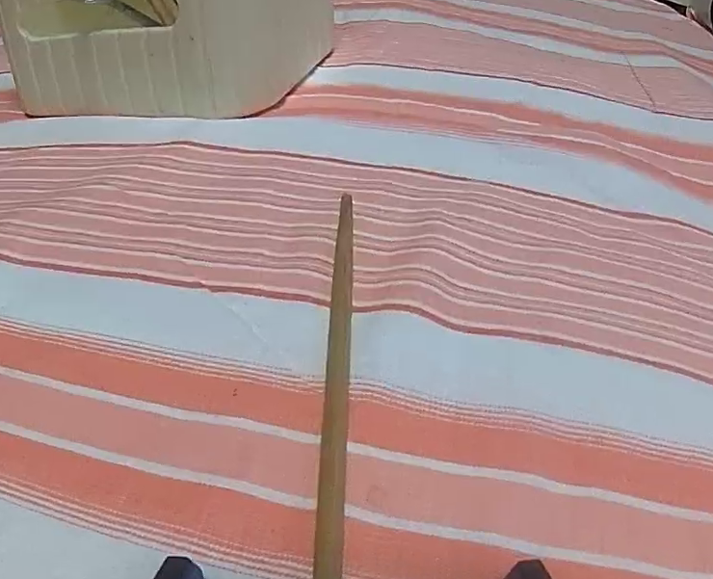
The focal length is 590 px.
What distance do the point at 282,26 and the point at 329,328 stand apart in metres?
0.17

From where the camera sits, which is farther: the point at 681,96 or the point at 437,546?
the point at 681,96

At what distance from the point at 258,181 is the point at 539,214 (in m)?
0.10

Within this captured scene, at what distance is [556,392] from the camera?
0.15m

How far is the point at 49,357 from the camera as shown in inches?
6.12

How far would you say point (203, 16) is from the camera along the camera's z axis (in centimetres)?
22.6

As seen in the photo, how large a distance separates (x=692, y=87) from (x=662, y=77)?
2.0 cm

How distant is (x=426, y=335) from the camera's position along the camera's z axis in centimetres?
16.3

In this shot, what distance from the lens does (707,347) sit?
163mm

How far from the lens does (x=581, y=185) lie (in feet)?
0.74

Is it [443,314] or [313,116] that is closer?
[443,314]

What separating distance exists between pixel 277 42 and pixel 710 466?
242mm

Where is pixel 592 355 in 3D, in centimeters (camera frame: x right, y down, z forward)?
(6.7, 1.7, 15.9)

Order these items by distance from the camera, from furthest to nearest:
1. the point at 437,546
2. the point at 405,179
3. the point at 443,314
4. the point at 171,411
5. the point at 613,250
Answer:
the point at 405,179
the point at 613,250
the point at 443,314
the point at 171,411
the point at 437,546

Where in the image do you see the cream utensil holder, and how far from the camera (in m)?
(168, 4), 0.226 m

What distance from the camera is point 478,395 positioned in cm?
14.9

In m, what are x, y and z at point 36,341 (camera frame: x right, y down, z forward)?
(-0.096, 0.012, 0.160)

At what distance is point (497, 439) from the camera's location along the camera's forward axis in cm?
13.9
